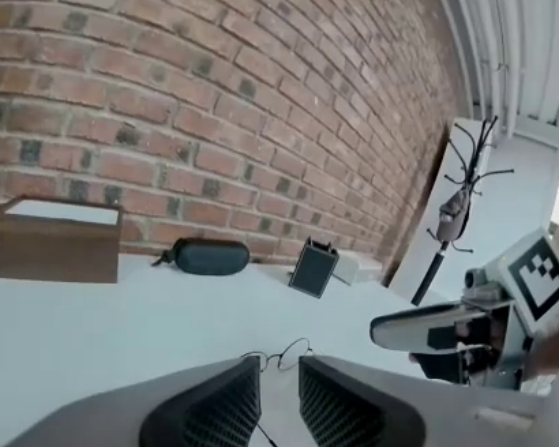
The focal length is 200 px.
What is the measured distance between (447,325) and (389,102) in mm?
897

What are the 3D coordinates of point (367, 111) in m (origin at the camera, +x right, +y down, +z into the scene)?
(0.309, -0.411, 0.679)

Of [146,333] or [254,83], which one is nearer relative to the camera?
[146,333]

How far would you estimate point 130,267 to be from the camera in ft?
1.072

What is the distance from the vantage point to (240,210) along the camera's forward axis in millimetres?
517

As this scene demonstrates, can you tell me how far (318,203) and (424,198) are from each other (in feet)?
3.858

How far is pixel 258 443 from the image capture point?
12.5 cm

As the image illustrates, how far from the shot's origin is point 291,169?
0.570 m

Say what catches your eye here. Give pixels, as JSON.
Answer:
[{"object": "glasses", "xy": [282, 359]}]

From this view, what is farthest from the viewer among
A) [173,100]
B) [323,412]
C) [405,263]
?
[405,263]

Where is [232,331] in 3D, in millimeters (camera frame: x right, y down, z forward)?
(-70, 158, 272)

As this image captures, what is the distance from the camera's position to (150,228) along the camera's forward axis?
15.53 inches

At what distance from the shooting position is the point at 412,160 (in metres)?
1.027

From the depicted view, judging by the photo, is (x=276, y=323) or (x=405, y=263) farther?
(x=405, y=263)

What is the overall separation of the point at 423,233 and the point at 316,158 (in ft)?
3.484

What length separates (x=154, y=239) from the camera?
15.95 inches

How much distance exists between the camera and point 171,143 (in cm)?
37.4

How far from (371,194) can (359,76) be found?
46.8cm
